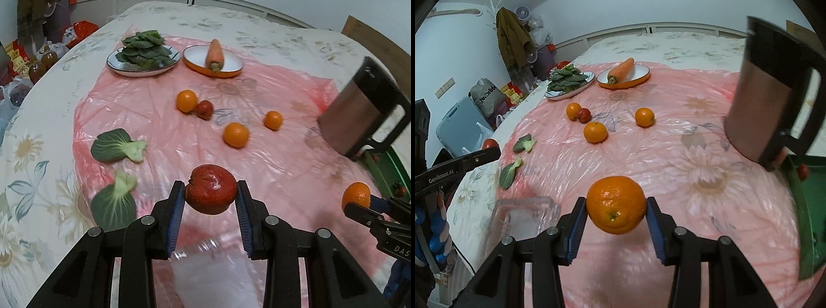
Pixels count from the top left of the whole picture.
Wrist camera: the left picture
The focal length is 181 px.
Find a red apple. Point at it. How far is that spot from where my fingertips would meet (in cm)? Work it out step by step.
Where the fingertips would meet: pixel (208, 186), depth ≈ 13.1 cm
Red apple: pixel (211, 193), depth ≈ 10.2 cm
Ahead = object depth - fingertip depth = 10.2 - 13.1 = -2.9 cm
Right of the fingertips ≈ 0.2 cm
Down from the fingertips ≈ -0.3 cm
Straight-line distance = √(ahead² + right² + down²) = √((-2.9)² + 0.2² + (-0.3)²) = 2.9 cm
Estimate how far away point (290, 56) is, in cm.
69.6
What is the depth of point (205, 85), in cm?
38.4
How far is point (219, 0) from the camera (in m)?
1.450
